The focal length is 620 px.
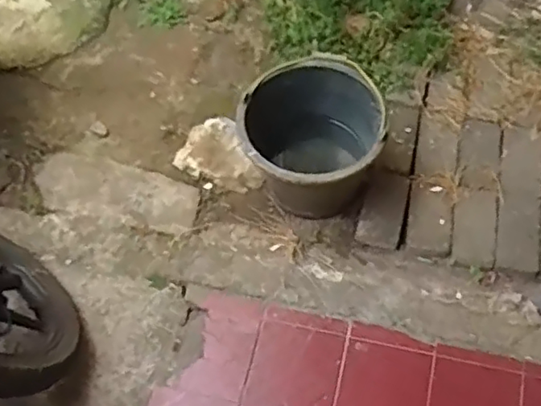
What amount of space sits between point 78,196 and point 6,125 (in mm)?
318

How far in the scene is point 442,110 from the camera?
5.725 feet

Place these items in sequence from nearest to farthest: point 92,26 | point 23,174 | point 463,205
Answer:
point 463,205
point 23,174
point 92,26

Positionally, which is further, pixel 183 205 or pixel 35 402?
pixel 183 205

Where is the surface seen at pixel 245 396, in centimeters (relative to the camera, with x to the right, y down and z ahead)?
(-5.7, 43.9, 139.8)

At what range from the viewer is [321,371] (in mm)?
1407

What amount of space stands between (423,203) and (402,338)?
366mm

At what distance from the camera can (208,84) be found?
190.4 cm

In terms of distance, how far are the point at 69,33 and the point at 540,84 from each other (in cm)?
143.7

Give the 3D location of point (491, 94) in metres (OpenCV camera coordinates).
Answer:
(0.633, -0.311, 1.764)

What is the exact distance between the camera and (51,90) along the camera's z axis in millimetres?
1896

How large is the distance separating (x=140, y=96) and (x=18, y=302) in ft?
2.254

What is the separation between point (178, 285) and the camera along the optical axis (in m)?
1.558

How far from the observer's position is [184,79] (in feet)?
6.279

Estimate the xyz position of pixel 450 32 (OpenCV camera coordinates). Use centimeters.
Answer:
(53.7, -50.8, 185.0)

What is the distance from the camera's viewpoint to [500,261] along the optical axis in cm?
150.4

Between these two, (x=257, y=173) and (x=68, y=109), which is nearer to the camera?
(x=257, y=173)

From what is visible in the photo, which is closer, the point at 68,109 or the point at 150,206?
the point at 150,206

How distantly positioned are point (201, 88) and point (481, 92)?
81.9 centimetres

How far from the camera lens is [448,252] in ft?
4.995

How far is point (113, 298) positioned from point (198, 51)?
0.822 meters

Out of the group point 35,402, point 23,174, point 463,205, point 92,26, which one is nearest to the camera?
point 35,402

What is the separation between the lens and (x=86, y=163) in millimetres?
1785
